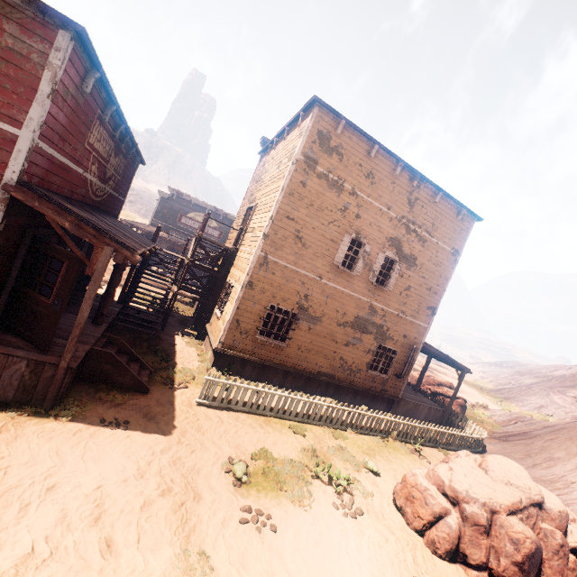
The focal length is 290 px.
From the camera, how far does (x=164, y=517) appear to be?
187 inches

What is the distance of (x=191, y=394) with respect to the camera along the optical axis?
8.99 m

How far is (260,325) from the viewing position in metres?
11.7

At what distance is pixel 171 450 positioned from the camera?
20.6ft

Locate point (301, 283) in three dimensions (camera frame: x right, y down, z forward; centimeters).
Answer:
(54, -21, 1202)

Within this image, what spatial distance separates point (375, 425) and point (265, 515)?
710 centimetres

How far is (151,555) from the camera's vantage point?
4.12m

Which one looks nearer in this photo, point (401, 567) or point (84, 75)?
point (401, 567)

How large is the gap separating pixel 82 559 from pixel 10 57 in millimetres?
7887

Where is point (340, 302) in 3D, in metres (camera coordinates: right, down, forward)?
(2.31, 0.62, 12.83)

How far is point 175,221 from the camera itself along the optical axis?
31.7m

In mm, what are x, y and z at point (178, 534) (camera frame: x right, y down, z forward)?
(-1735, 3892, 4570)

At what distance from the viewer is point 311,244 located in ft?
39.0

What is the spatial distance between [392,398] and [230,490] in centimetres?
1152

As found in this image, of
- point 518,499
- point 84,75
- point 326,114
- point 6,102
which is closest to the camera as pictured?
point 6,102

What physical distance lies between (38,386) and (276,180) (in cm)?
1029

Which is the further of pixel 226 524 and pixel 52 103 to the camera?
pixel 52 103

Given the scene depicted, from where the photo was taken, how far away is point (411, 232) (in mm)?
13578

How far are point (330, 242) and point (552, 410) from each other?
42.4 m

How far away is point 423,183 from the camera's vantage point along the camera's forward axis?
13336 millimetres

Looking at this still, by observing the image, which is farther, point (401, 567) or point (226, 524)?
point (401, 567)

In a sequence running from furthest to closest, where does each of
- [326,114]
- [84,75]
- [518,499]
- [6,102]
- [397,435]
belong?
[397,435] → [326,114] → [518,499] → [84,75] → [6,102]

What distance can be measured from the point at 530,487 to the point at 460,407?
13.7 meters
